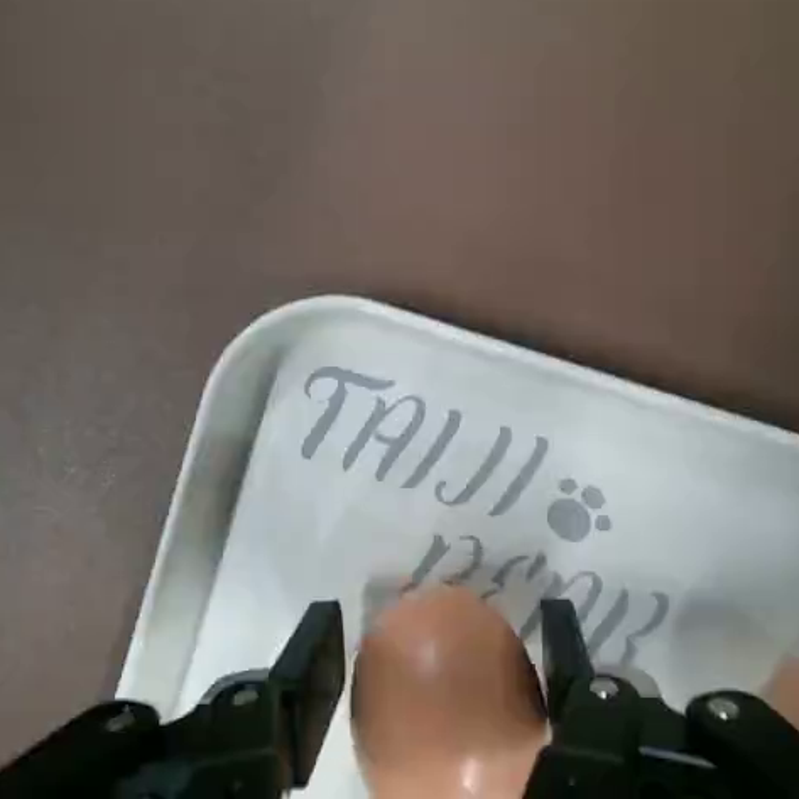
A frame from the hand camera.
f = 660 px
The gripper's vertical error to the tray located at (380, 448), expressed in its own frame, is 4.0 cm up.
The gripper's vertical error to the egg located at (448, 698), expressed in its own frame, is 0.1 cm down.
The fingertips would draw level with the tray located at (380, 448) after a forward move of 1.6 cm.
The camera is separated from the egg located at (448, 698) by 12.7 cm.
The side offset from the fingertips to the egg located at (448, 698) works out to 0.2 cm to the right.
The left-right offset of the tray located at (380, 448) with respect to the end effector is 1.7 cm to the left.
